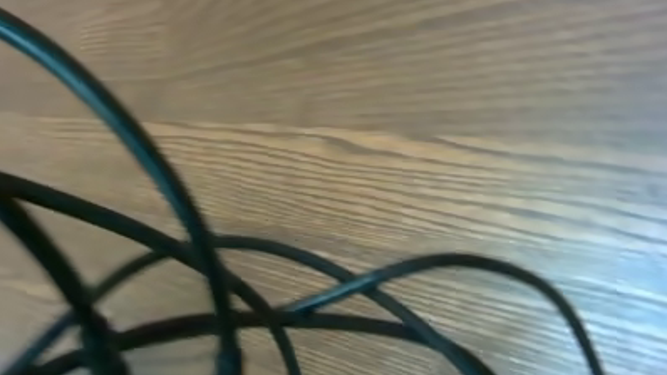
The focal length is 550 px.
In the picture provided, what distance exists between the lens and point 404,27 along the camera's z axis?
1.217ft

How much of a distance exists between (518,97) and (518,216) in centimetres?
7.0

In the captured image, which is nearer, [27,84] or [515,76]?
[515,76]

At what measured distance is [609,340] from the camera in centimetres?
26.2

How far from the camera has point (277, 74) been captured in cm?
41.2

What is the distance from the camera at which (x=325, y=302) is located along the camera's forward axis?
336mm

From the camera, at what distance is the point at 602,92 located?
29.9cm

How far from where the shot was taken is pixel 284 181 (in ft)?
1.247

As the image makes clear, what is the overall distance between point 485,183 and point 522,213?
0.027 metres

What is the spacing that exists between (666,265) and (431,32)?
191mm

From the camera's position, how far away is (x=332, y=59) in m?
0.392

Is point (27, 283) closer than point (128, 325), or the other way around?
point (128, 325)

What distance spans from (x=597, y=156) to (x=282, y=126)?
203mm

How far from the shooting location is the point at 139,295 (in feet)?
1.361

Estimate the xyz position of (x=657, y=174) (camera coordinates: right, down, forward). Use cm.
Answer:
(15.6, -0.6, 27.5)

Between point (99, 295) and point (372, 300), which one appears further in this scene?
point (99, 295)

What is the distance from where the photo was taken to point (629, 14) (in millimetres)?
305

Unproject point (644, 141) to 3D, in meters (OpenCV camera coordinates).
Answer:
(0.153, -0.022, 0.282)

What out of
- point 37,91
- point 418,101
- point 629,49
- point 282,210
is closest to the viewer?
point 629,49

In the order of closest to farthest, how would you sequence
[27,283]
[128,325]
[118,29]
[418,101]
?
[418,101] < [128,325] < [27,283] < [118,29]

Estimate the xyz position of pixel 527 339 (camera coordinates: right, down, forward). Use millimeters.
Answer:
(97, 77, 278)

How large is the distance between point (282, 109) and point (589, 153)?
0.204 meters
